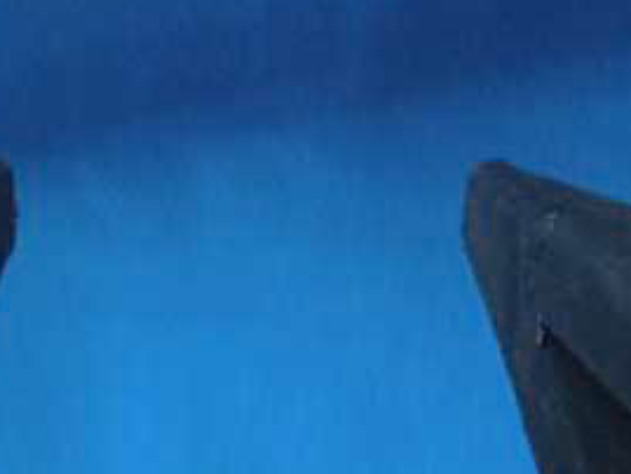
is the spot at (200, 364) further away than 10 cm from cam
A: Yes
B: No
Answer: A
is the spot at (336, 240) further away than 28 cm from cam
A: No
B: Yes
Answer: A
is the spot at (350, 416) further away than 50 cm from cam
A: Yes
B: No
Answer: B
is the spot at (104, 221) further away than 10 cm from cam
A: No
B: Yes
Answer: B
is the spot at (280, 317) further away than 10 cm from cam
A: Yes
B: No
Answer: A
